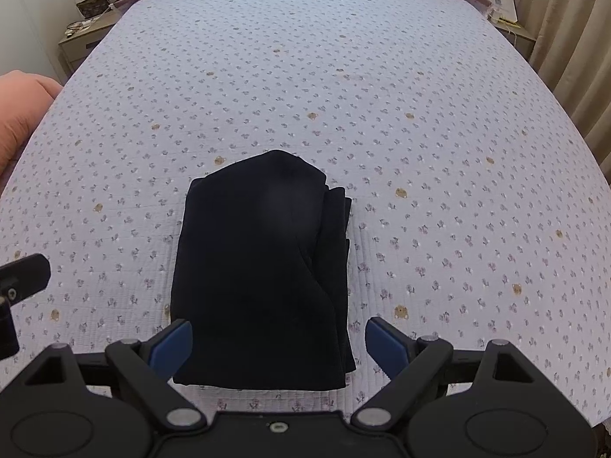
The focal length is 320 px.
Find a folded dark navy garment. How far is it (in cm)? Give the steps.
Position in the image: (259, 279)
Edges: (173, 274), (346, 269)
Span in the image = √((346 - 173)² + (274 - 269)²) = 173 px
True span ≈ 22.2 cm
Distance = focal length · true span / span in the image = 320 · 22.2 / 173 = 41.1 cm
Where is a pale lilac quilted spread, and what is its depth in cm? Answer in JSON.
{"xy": [407, 92], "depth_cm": 71.4}
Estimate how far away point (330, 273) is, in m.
0.397
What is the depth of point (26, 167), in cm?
61.9
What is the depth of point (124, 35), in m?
0.955
